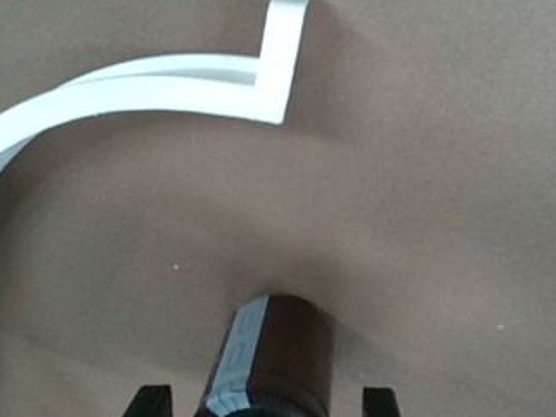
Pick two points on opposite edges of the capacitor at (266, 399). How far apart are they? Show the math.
Actual size ≈ 2.6 cm
Opposite edges: (203, 396), (327, 402)
Size in the image = √((327 - 203)² + (402 - 396)²) = 124 px
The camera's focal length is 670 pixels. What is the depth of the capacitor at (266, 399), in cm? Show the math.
Depth = focal length · actual size / size in the image = 670 · 2.6 / 124 = 14.0 cm
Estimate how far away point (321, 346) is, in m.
0.160
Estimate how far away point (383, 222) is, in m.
0.167
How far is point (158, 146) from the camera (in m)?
0.165
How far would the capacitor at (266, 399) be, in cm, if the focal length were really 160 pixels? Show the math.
Depth = focal length · actual size / size in the image = 160 · 2.6 / 124 = 3.4 cm
